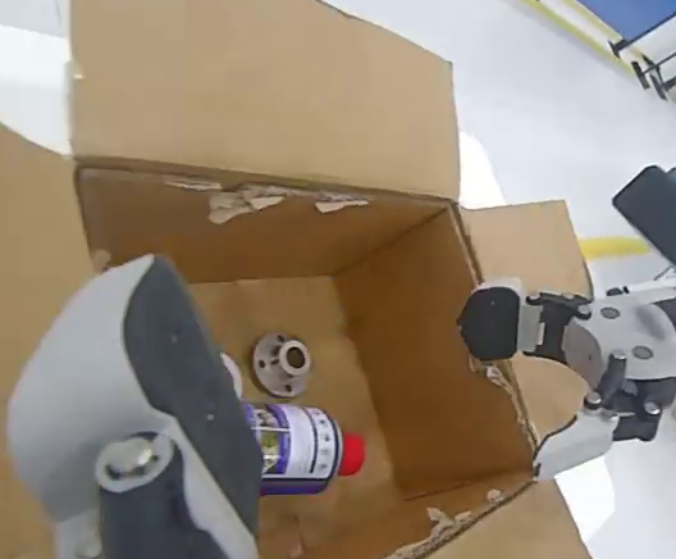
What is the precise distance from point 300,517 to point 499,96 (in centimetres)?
244.2

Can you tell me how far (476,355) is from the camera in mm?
393

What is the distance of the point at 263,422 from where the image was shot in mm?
428

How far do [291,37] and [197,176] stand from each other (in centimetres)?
11.1

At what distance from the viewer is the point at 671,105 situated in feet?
16.170

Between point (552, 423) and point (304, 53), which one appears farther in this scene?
point (552, 423)

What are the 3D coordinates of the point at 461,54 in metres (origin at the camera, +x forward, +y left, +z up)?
(2.488, -0.503, 0.936)

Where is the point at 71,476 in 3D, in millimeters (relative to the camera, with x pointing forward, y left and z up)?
(91, 35, -26)

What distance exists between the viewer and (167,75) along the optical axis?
0.339 m

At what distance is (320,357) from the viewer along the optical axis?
56.8 cm

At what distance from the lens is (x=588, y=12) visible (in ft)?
11.925

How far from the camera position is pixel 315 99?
408 mm

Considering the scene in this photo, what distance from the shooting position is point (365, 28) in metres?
0.442

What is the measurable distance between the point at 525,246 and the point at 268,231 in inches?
8.97

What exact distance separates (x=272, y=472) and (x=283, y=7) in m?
0.298

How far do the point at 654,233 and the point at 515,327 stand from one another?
12.5 centimetres

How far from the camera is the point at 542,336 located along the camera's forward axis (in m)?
0.375

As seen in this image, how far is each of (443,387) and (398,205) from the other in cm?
16.2

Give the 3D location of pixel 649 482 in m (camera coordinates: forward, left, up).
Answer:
(2.176, -1.190, -0.798)
